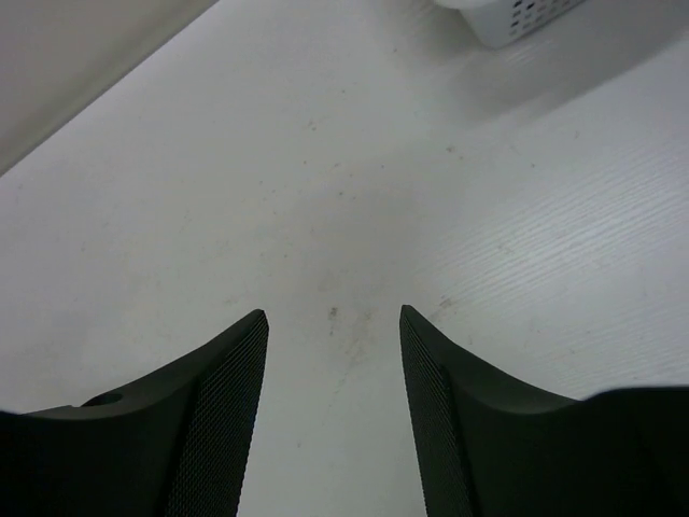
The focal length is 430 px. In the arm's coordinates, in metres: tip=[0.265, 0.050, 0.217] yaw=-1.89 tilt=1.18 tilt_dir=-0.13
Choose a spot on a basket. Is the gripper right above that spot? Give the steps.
Basket: pixel (498, 22)
Going straight down, the gripper lands at: (455, 348)
Gap right in the image ≈ 0.065 m
Gap up in the image ≈ 0.231 m
Image right, in the arm's axes = (cos(yaw), sin(yaw)) = (cos(-1.89), sin(-1.89)) = (-0.314, -0.949)
Image up, in the arm's axes = (-sin(yaw), cos(yaw)) = (0.949, -0.314)
Move = gap right × image right + gap up × image up = 0.065 × (-0.314, -0.949) + 0.231 × (0.949, -0.314) = (0.199, -0.134) m
Target = tip + move = (0.265, 0.050) + (0.199, -0.134) = (0.464, -0.084) m
Length of the move = √(0.199² + (-0.134)²) = 0.240 m
Lined up (within 0.02 m)? 0.240 ≥ 0.02, so no
